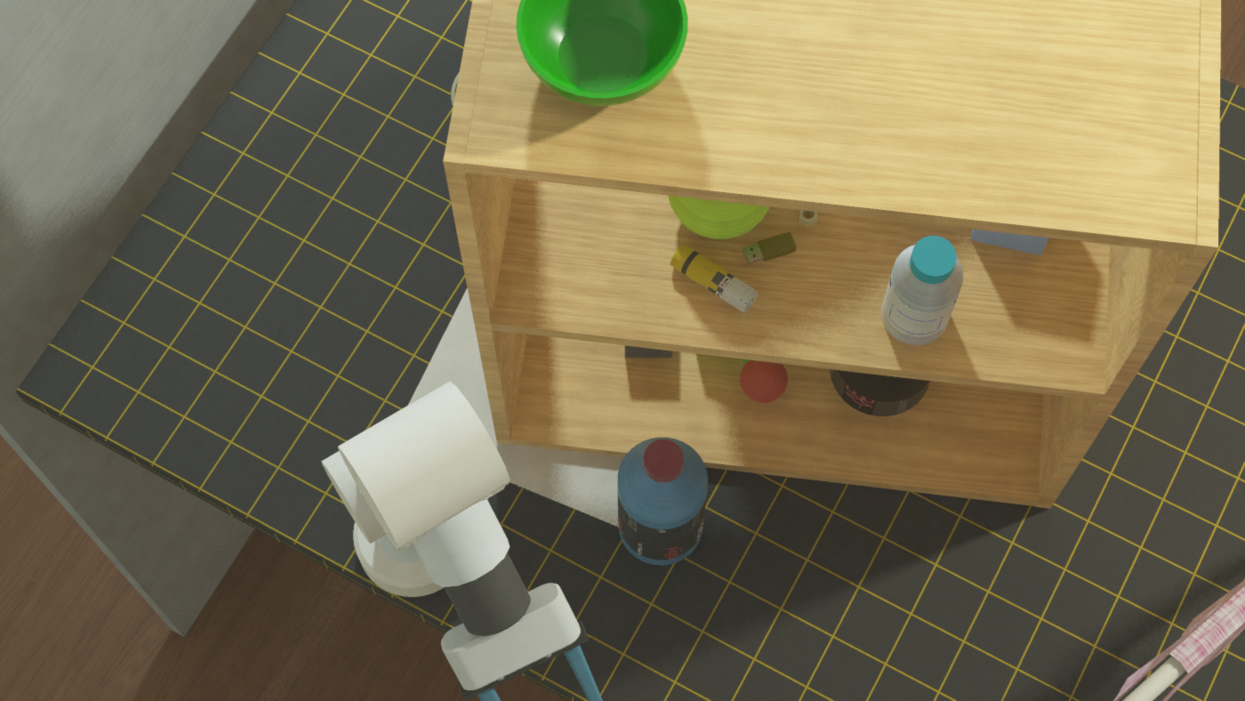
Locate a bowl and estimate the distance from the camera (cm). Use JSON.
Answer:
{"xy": [602, 45], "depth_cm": 120.1}

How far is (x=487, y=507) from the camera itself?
48.42 inches

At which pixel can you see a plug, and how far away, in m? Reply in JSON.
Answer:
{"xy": [770, 248], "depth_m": 1.413}

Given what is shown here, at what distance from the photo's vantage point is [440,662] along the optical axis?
8.217 feet

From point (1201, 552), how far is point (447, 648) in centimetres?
68.1

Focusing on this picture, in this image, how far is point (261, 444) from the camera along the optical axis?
1.640 metres

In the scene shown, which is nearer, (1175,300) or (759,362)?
(1175,300)

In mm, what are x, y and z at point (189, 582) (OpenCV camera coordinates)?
(-541, 290, 2443)

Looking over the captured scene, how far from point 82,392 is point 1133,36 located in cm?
92.6

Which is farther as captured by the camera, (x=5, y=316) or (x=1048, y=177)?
(x=5, y=316)

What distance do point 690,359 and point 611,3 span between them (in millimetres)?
503

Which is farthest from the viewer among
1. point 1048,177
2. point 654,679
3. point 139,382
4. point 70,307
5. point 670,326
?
point 70,307

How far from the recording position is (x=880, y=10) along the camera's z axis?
121.5cm

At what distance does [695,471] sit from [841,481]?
0.180 metres

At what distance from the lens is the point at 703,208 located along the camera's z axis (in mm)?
1372

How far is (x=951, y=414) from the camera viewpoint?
64.28 inches

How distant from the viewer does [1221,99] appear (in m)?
1.762

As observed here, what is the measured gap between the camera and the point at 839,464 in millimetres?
1616

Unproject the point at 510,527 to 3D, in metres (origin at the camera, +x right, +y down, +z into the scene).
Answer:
(-0.092, 0.146, 1.611)
